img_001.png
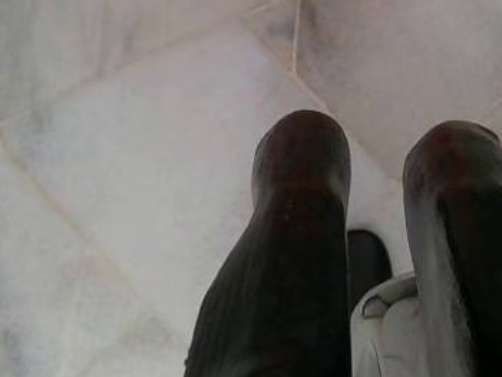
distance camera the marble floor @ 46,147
67.7 cm

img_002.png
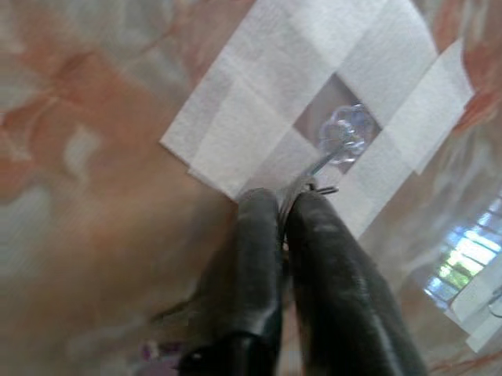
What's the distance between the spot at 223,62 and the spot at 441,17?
9.1 cm

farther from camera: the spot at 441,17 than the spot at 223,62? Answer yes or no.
yes

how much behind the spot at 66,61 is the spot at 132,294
3.5 cm

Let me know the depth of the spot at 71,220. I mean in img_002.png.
9.9 cm

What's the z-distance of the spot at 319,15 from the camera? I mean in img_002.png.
10.3 cm

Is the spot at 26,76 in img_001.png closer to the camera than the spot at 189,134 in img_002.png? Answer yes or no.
no

